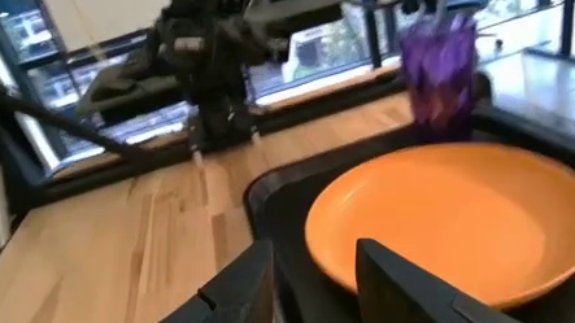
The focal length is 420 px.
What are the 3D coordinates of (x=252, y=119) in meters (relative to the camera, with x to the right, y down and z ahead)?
(-0.064, -0.075, 0.771)

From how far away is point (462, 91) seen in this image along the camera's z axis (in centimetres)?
51.4

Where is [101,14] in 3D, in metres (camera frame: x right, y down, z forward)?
(-1.334, -1.050, 3.038)

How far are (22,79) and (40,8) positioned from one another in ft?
1.937

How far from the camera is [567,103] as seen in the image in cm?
254.3

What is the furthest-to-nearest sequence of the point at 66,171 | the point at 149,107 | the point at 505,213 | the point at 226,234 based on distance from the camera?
the point at 149,107, the point at 66,171, the point at 226,234, the point at 505,213

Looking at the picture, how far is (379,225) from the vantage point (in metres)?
0.435

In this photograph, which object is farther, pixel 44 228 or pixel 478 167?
pixel 44 228

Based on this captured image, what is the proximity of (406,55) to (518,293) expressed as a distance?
0.309 meters

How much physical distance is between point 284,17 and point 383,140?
631 millimetres

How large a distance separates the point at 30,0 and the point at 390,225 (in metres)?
3.507

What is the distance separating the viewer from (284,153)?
0.677 metres

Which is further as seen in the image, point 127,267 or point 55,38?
point 55,38

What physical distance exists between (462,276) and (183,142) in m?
0.575

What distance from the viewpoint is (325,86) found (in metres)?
0.919

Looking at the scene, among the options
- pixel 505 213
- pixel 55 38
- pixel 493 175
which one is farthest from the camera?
pixel 55 38

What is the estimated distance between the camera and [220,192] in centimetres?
60.9

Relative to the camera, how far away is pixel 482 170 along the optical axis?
45.9 cm

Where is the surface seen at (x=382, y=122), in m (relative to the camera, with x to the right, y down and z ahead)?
(0.153, -0.062, 0.691)

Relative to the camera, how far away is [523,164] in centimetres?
43.0

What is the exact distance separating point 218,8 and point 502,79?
304.1 centimetres

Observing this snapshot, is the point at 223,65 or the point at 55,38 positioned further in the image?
the point at 55,38

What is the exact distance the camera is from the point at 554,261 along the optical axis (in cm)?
32.7
